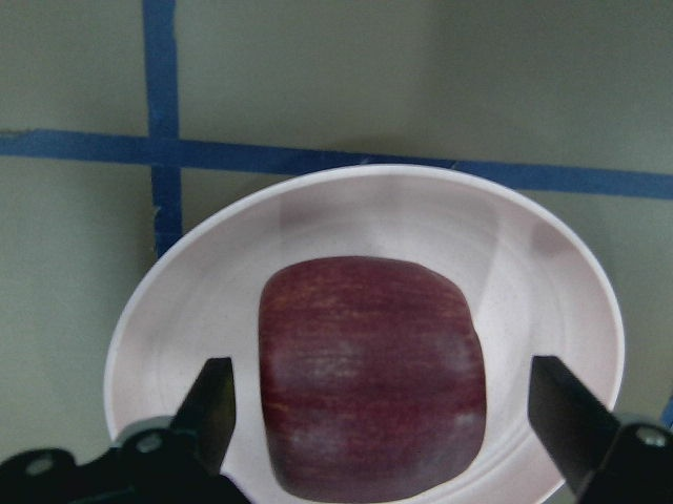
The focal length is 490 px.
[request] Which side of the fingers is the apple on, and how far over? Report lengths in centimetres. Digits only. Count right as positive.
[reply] -0.4
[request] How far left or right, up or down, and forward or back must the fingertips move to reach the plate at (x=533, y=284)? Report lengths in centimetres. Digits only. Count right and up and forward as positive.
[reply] (+6.2, +1.8, +4.0)
